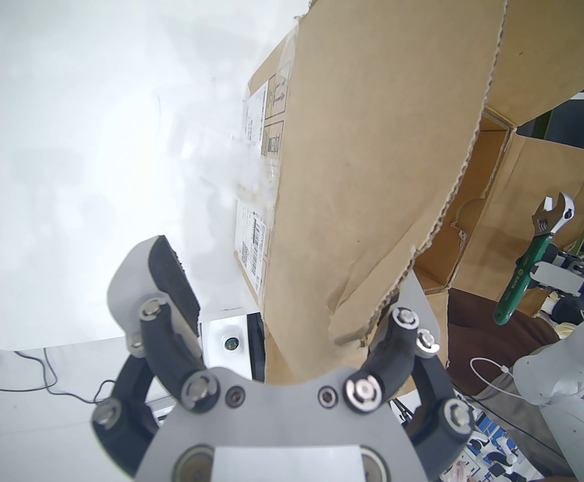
Is the distance from the camera to point x=457, y=320 smaller than the distance from the camera to point x=133, y=156? Answer yes or no.
no
Roughly how far is point x=503, y=438 from point x=513, y=148 in the actual scene?
90.5in
Depth to point x=91, y=188, please.
9.9in
I'd like to know the distance between point x=133, y=156 and point x=72, y=69.
4.1in
